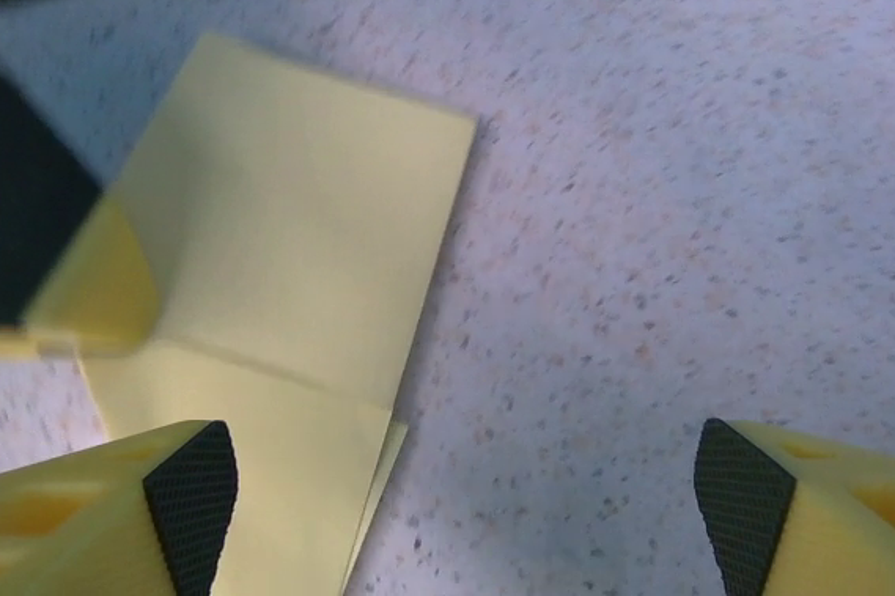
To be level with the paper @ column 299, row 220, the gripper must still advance 117mm.
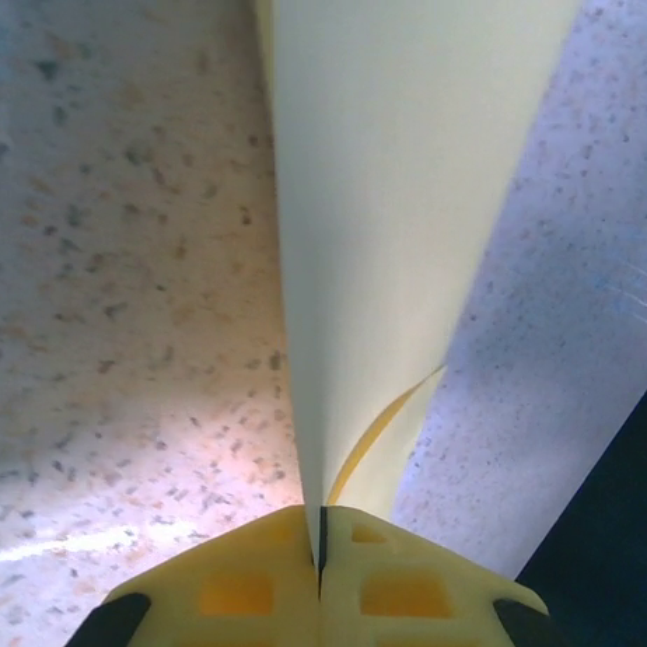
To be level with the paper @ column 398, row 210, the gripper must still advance 46mm.
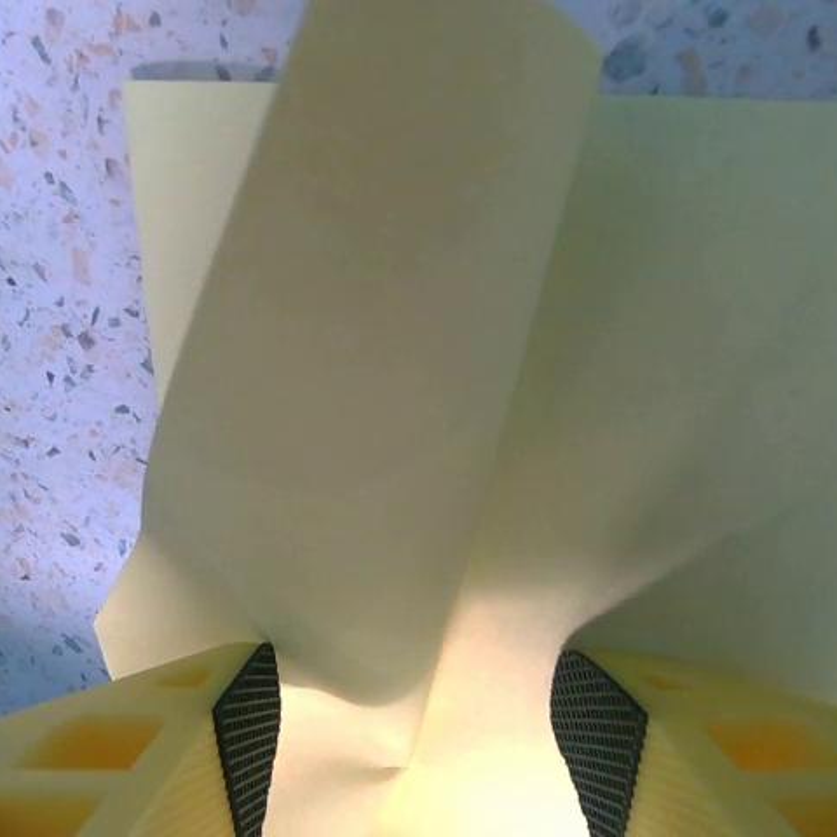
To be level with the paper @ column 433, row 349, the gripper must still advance 7mm.
